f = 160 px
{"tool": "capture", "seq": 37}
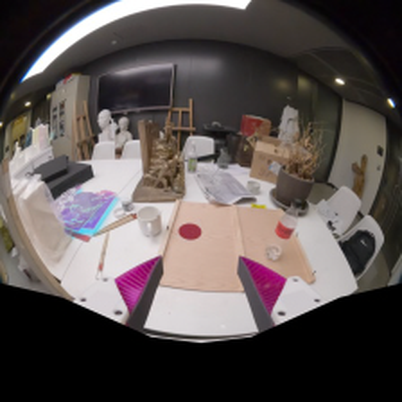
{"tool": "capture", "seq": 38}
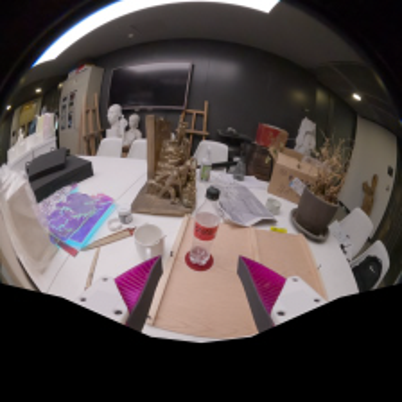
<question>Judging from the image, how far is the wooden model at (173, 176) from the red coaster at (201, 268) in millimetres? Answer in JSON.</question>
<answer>{"estimate_mm": 373}</answer>
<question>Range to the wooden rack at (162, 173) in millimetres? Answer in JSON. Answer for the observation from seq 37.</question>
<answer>{"estimate_mm": 758}</answer>
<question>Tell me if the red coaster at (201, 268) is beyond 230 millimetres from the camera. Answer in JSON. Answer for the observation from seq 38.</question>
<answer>{"estimate": true}</answer>
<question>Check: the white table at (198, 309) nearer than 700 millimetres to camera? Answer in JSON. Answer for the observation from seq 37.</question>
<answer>{"estimate": true}</answer>
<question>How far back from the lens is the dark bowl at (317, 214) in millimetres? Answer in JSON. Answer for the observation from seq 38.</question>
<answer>{"estimate_mm": 563}</answer>
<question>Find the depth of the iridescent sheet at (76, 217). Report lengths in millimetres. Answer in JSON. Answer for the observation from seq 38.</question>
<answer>{"estimate_mm": 463}</answer>
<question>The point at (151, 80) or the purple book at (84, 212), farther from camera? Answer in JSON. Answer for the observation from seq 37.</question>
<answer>{"estimate": "point at (151, 80)"}</answer>
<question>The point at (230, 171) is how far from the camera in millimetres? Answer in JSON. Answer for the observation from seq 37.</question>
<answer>{"estimate_mm": 1180}</answer>
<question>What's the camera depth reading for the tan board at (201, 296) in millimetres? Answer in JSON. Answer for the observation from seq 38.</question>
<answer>{"estimate_mm": 354}</answer>
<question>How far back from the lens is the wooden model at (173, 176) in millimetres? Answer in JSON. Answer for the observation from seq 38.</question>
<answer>{"estimate_mm": 627}</answer>
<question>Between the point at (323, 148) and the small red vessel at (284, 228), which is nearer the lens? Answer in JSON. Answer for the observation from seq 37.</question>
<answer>{"estimate": "small red vessel at (284, 228)"}</answer>
